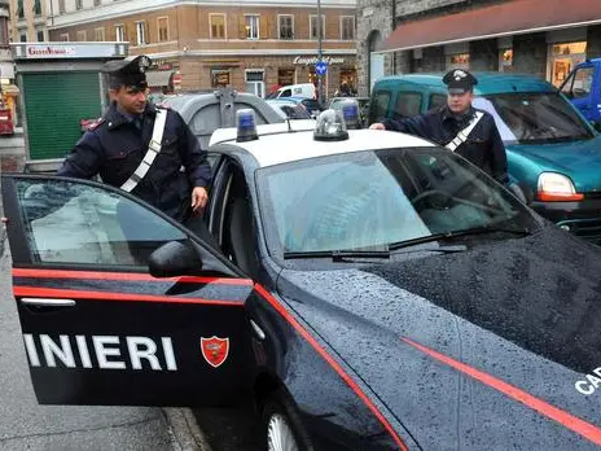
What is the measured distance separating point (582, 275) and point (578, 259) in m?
0.18

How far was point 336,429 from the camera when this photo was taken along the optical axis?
7.53 feet

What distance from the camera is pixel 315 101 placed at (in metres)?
25.8

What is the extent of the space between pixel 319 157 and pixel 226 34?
48.1 metres

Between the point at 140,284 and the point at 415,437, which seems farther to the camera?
the point at 140,284

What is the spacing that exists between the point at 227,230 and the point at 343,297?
114cm

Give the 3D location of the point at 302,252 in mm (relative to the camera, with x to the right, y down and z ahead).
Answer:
(8, 114, 3098)

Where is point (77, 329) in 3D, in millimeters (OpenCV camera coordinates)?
(-973, 454, 3115)

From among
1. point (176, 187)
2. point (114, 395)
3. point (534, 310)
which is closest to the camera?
point (534, 310)

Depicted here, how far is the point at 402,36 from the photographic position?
2930 centimetres

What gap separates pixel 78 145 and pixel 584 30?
20322mm

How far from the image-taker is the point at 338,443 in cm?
228

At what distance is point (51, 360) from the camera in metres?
3.15

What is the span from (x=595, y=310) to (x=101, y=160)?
111 inches

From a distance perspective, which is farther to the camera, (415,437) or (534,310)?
(534,310)

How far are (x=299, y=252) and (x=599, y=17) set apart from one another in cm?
1824

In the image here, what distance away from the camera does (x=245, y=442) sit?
3.69 m

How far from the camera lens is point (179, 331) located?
3063 millimetres

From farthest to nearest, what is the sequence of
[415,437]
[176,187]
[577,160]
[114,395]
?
[577,160]
[176,187]
[114,395]
[415,437]

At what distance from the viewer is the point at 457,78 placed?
210 inches

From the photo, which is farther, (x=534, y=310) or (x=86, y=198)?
(x=86, y=198)

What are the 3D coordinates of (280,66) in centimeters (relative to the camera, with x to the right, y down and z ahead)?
(-145, -1143, 5198)

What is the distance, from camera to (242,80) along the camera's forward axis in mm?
50707
